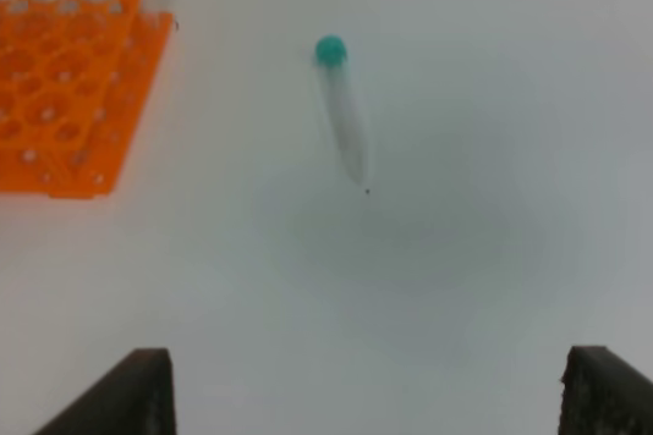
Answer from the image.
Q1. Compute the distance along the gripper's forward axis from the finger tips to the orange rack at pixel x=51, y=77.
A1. 36.2 cm

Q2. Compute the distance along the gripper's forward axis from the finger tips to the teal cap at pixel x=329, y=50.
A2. 41.4 cm

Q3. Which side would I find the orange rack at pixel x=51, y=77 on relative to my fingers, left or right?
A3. left

